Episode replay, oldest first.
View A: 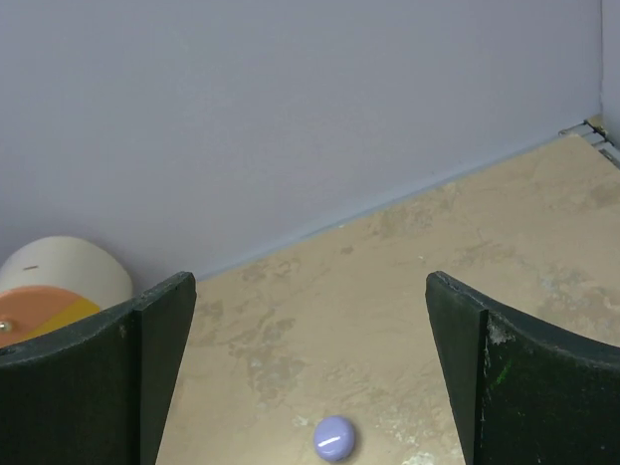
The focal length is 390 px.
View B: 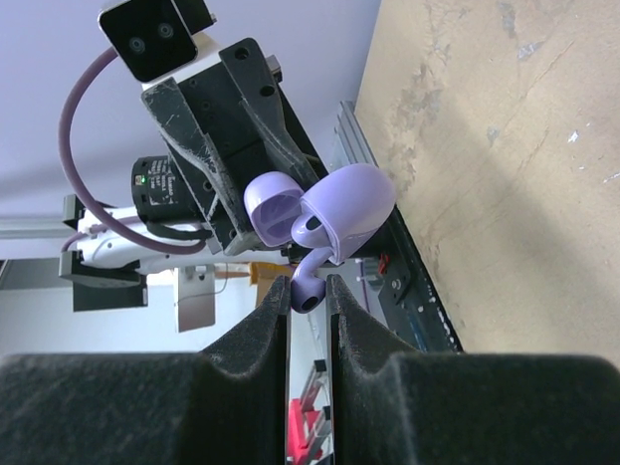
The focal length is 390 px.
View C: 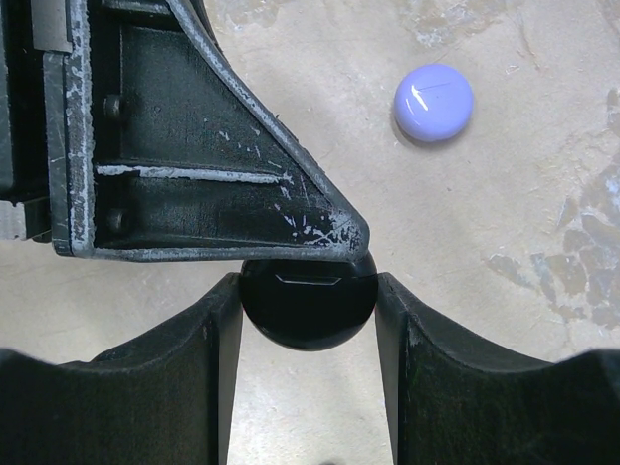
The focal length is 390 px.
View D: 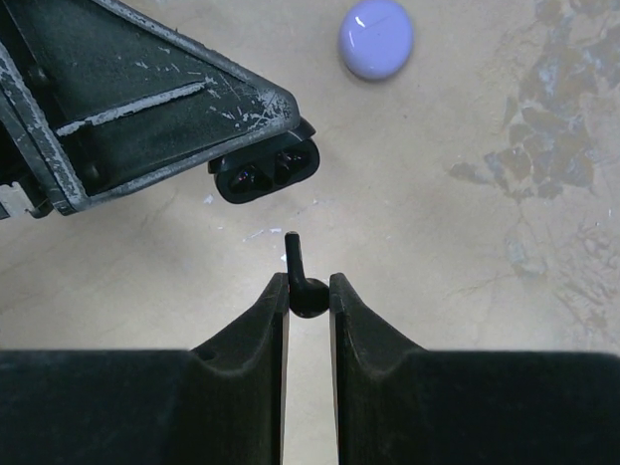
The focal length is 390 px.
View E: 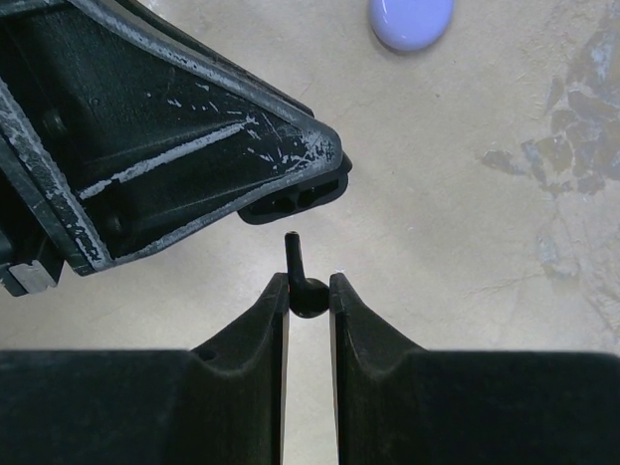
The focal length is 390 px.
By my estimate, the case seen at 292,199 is 16.1 cm from the camera.
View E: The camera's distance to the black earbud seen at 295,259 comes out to 15.0 cm.
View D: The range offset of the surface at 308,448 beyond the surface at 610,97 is 5.0 cm.
